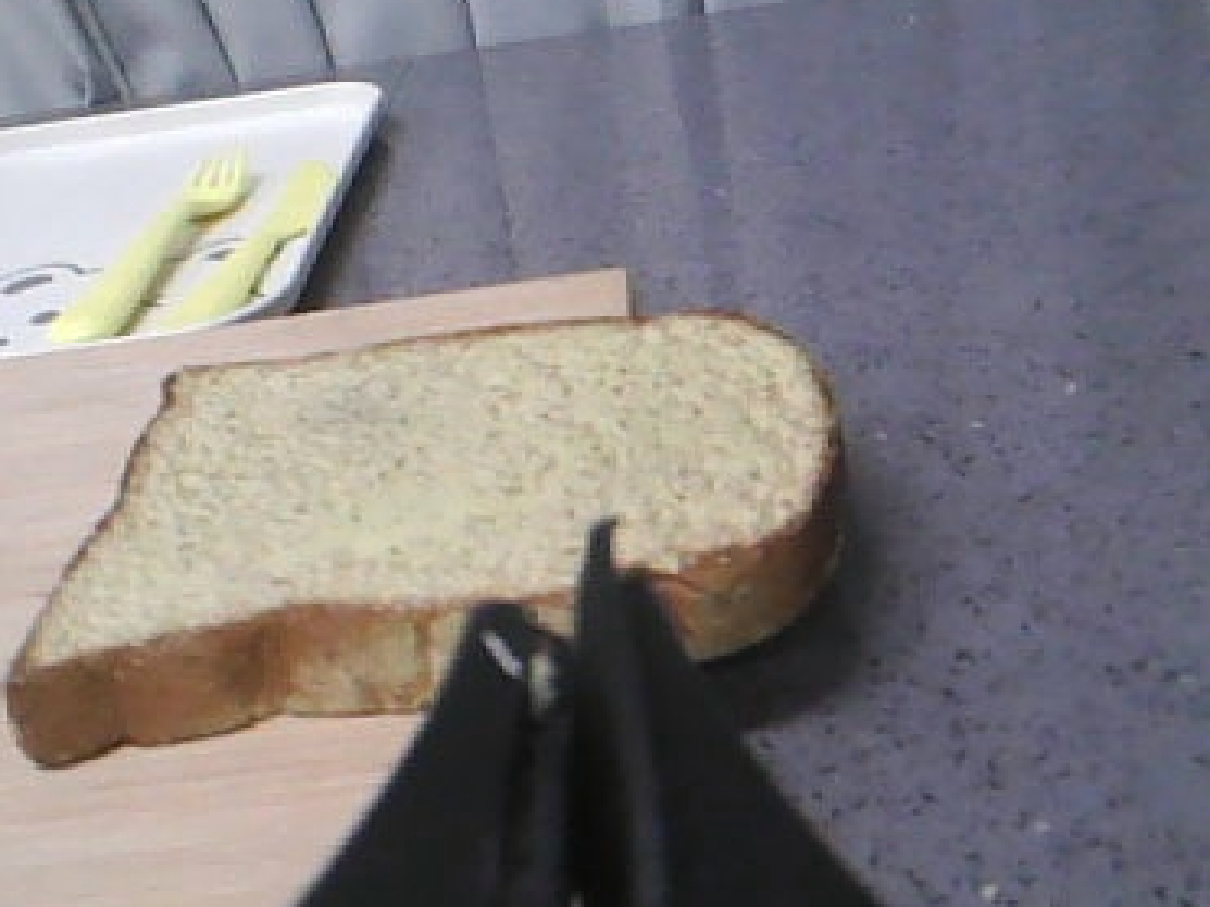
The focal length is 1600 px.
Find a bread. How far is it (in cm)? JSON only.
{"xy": [304, 536], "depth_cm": 28.5}
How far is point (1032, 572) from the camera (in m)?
0.298
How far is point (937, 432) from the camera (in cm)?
35.2
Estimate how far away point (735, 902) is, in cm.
7.5
